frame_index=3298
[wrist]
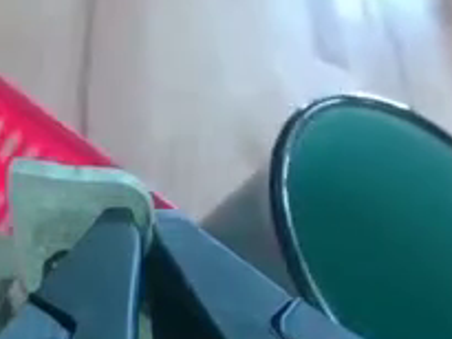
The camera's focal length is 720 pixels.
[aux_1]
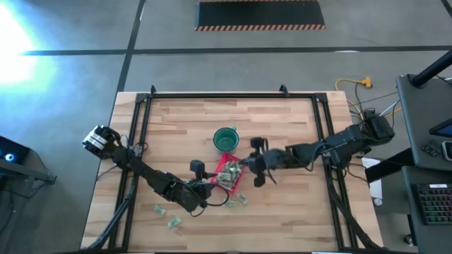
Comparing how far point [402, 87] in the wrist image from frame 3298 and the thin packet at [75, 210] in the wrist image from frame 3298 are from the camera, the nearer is the thin packet at [75, 210] in the wrist image from frame 3298.
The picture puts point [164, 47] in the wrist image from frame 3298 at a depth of thirty-five centimetres.
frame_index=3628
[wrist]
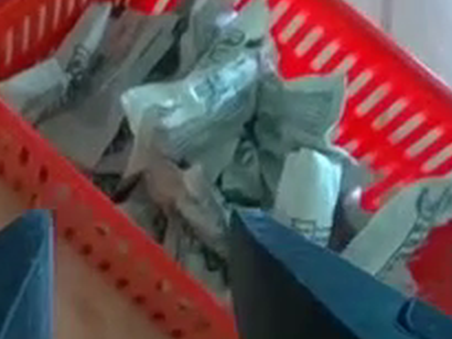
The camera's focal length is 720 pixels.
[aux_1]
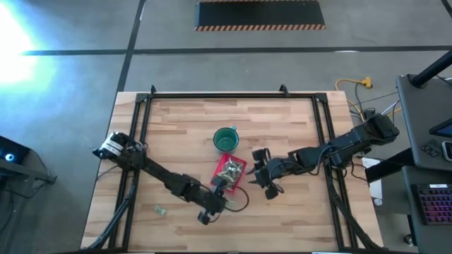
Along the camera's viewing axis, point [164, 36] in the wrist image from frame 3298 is thirty-five centimetres out.
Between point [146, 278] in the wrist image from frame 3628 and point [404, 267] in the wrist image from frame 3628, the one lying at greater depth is point [404, 267] in the wrist image from frame 3628.
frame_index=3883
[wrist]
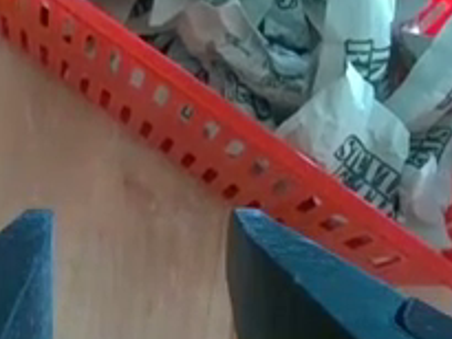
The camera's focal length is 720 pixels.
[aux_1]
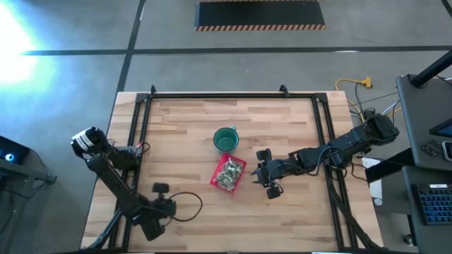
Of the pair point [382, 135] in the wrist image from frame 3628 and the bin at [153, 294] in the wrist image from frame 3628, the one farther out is point [382, 135] in the wrist image from frame 3628.
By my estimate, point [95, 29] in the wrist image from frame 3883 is fifteen centimetres from the camera.
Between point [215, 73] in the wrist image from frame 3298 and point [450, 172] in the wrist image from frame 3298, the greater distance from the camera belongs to point [215, 73] in the wrist image from frame 3298.
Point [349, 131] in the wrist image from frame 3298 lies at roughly twenty-four centimetres from the camera.
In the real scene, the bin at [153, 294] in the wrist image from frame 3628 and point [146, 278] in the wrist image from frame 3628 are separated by one centimetre, point to point.
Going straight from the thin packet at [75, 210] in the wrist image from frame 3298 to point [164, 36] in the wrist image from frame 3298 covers twenty-five centimetres.
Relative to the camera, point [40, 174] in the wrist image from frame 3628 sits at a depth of eighteen centimetres.
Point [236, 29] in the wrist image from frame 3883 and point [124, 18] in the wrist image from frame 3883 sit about three centimetres from each other.
